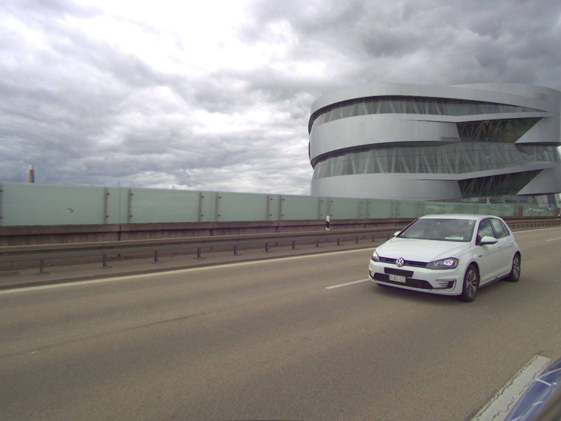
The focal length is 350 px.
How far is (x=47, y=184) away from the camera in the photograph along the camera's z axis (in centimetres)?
847

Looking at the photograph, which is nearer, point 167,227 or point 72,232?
point 72,232

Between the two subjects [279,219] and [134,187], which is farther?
[279,219]

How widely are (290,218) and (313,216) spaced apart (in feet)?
4.93

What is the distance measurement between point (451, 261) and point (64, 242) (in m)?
7.84

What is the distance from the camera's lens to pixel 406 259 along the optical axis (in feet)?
20.4

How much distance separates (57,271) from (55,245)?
590mm

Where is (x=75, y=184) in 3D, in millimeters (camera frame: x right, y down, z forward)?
(-5369, -652, 8912)

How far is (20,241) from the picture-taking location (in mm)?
8149

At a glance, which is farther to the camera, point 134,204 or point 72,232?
point 134,204

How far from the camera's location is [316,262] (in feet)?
32.0

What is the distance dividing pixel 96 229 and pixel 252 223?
17.4 ft

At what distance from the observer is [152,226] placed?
10212 millimetres

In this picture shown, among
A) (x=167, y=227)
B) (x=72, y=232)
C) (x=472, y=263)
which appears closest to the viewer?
(x=472, y=263)

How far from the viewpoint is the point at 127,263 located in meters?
8.93

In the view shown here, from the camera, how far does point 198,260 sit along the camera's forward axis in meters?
9.48

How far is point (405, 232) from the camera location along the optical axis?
756cm

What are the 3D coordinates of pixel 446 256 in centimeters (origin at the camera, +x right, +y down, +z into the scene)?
(279, 75, 600)

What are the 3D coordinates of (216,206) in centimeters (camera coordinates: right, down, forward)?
(-220, -13, 1180)

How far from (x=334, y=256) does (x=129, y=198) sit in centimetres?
646

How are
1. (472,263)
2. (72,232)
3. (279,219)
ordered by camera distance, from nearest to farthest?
1. (472,263)
2. (72,232)
3. (279,219)

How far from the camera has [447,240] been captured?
6.43 meters

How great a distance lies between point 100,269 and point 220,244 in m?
3.45
